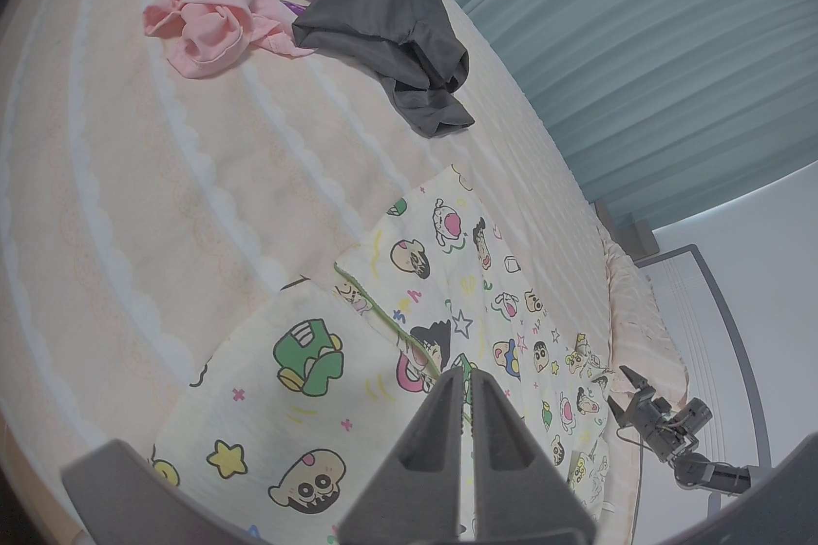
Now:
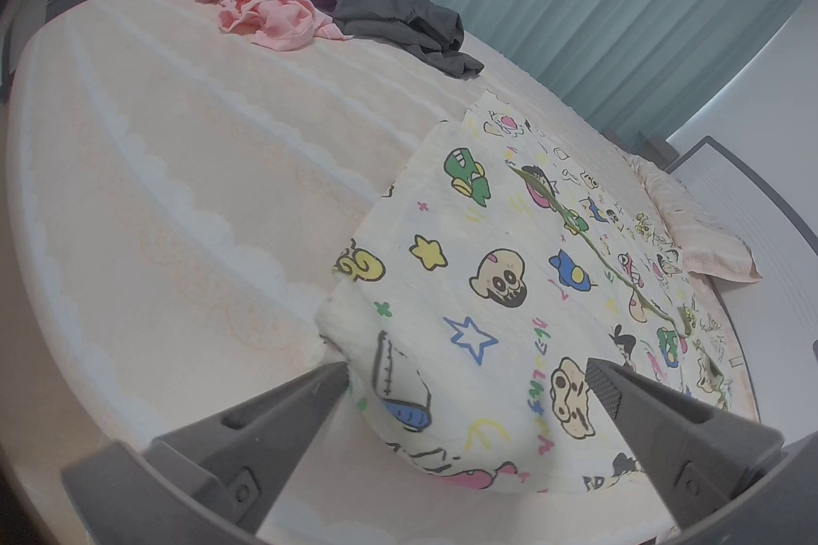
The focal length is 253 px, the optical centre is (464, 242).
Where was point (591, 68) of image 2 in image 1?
[607, 137]
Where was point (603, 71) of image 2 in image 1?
[617, 144]
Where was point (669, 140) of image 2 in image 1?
[655, 232]
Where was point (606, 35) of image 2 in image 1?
[635, 110]
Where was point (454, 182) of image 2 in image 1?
[281, 373]
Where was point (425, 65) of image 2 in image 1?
[389, 111]
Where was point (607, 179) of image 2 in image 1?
[565, 283]
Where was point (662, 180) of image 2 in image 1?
[630, 281]
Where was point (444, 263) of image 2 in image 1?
[243, 470]
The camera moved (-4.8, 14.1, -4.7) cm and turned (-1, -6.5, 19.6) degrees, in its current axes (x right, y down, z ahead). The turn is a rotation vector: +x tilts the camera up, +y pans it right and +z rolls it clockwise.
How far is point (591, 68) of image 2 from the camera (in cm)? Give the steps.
In image 1: (607, 137)
Lens distortion: too large to triangulate
Estimated depth ≈ 120.3 cm
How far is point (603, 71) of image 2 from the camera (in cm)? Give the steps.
In image 1: (617, 144)
Lens distortion: too large to triangulate
Estimated depth ≈ 120.0 cm
